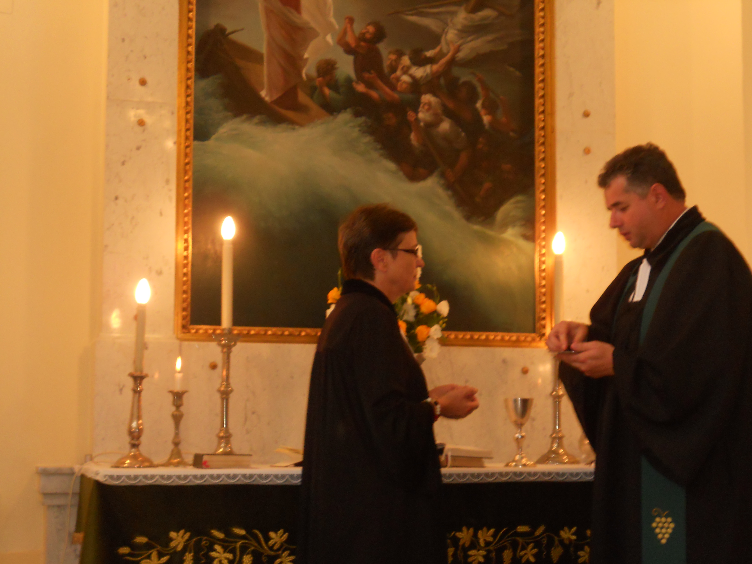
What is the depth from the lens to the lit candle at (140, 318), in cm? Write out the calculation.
Edge pixels: (144, 278), (134, 371)
True size across the view ~ 26.3 cm
Size in the image = sqrt((144 - 134)**2 + (371 - 278)**2) = 94 px
Focal length ~ 1410 px
Depth = focal length * true size / size in the image = 1410 * 26.3 / 94 = 394.5 cm
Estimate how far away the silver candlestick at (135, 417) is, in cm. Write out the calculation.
Edge pixels: (134, 372), (133, 467)
True size across the view ~ 27.1 cm
Size in the image = sqrt((134 - 133)**2 + (467 - 372)**2) = 95 px
Depth = focal length * true size / size in the image = 1410 * 27.1 / 95 = 402.2 cm
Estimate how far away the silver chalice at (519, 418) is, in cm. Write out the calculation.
Edge pixels: (519, 397), (519, 466)
True size across the view ~ 21.1 cm
Size in the image = 466 - 397 = 69 px
Depth = focal length * true size / size in the image = 1410 * 21.1 / 69 = 431.2 cm
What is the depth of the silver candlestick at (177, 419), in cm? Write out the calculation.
Edge pixels: (174, 389), (174, 465)
True size across the view ~ 21.9 cm
Size in the image = 465 - 389 = 76 px
Depth = focal length * true size / size in the image = 1410 * 21.9 / 76 = 406.3 cm
